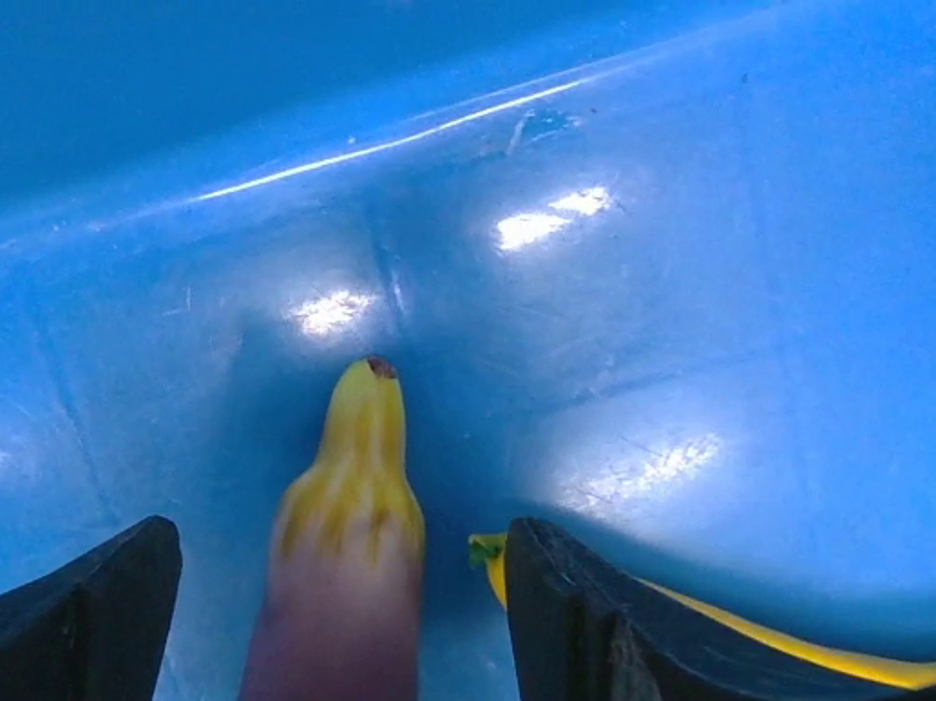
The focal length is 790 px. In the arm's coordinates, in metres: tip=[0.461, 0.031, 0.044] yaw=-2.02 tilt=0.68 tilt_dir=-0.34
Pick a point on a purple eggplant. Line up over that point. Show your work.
Purple eggplant: pixel (332, 691)
Spot straight below the gripper: (339, 533)
Error right in the picture ≈ -0.001 m
Error up in the picture ≈ -0.027 m
Picture right, in the arm's axes = (cos(yaw), sin(yaw)) = (cos(-2.02), sin(-2.02)) = (-0.434, -0.901)
Picture up, in the arm's axes = (-sin(yaw), cos(yaw)) = (0.901, -0.434)
Move = error right × picture right + error up × picture up = -0.001 × (-0.434, -0.901) + (-0.027) × (0.901, -0.434) = (-0.024, 0.013) m
Goal = tip + move = (0.461, 0.031) + (-0.024, 0.013) = (0.437, 0.044) m
Distance to move = √((-0.024)² + 0.013²) = 0.027 m
Lined up already (within 0.02 m)? 0.027 ≥ 0.02, so no
